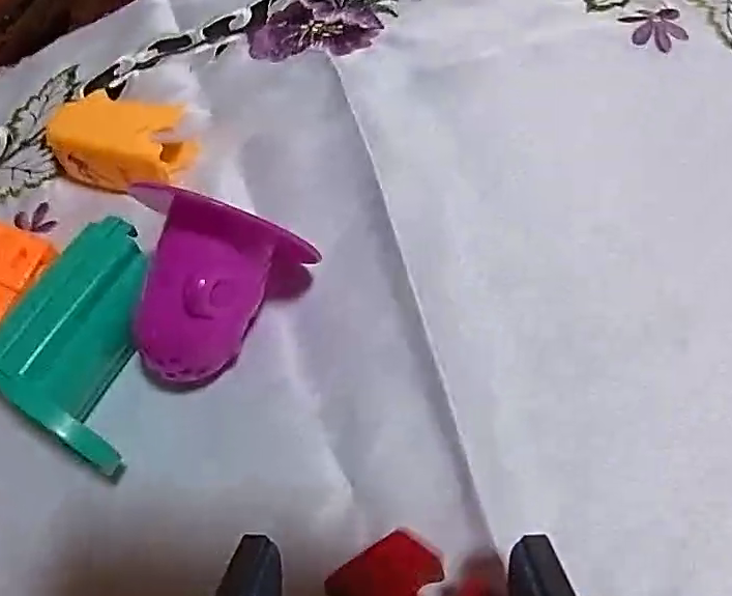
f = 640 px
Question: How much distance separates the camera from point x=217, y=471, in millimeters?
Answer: 160 mm

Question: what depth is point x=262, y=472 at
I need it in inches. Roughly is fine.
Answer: 6 in

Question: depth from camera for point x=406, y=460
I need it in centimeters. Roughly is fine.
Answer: 15 cm

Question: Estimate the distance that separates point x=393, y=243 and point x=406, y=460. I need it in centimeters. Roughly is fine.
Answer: 7 cm

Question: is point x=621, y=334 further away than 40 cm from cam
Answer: nope

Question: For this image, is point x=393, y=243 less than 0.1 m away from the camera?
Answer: nope

